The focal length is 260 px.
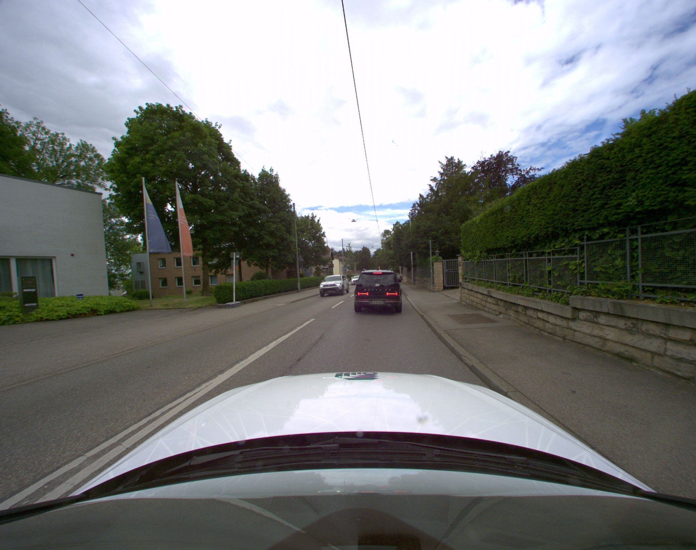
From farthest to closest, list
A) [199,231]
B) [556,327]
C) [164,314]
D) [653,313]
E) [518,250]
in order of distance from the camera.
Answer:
[199,231]
[164,314]
[518,250]
[556,327]
[653,313]

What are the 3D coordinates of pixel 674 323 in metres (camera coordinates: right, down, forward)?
(3.73, 0.57, 3.02)

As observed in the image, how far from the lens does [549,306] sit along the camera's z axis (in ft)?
16.6

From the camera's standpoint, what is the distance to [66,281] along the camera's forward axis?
15.8m

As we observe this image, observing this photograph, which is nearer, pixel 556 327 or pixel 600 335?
pixel 600 335

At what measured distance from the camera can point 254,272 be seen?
126ft

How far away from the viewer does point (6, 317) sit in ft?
31.5

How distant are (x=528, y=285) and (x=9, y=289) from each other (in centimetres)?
2403

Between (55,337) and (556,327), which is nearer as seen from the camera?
(556,327)

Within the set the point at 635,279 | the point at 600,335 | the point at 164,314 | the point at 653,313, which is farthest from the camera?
the point at 164,314

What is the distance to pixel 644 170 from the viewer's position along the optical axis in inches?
129

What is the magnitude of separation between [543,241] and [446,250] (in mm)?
14969

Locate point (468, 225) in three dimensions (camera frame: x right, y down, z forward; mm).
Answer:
(4295, -1745, 9660)

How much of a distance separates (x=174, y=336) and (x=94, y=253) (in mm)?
15044

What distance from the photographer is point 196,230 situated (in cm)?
2355

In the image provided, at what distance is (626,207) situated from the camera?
3508 mm

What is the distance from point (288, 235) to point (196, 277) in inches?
980

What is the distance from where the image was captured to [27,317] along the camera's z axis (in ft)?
32.3

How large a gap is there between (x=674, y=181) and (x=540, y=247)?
2713 mm

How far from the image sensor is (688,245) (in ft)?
10.1

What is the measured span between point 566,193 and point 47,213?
2407cm

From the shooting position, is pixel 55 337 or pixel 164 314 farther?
pixel 164 314

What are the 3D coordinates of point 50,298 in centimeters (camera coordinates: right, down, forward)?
(-1575, 129, 1359)
